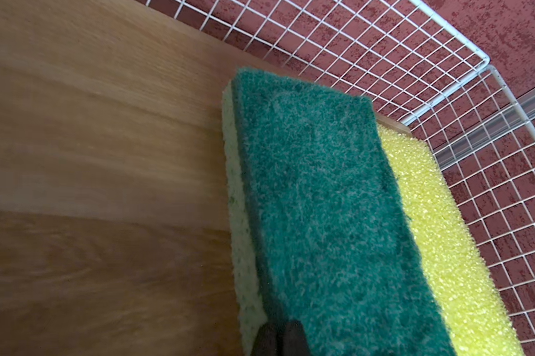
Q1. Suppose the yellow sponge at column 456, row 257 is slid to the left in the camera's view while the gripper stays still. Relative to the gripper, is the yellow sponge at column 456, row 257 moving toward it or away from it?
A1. toward it

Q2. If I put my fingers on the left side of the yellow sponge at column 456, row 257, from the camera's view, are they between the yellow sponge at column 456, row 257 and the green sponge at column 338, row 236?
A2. yes

